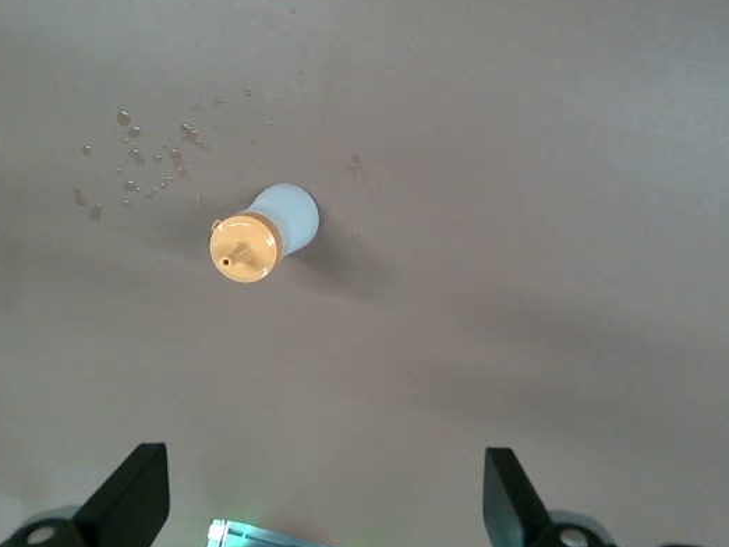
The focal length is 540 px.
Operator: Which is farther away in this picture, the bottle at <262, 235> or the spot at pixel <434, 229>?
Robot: spot at pixel <434, 229>
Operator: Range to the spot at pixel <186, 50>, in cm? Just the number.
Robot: 53.1
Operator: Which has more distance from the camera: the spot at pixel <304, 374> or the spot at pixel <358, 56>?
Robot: spot at pixel <304, 374>
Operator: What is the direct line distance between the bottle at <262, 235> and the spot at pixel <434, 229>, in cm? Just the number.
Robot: 21.4
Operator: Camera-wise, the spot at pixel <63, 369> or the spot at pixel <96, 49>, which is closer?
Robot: spot at pixel <96, 49>
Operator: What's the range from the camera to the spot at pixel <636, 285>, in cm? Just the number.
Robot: 56.3
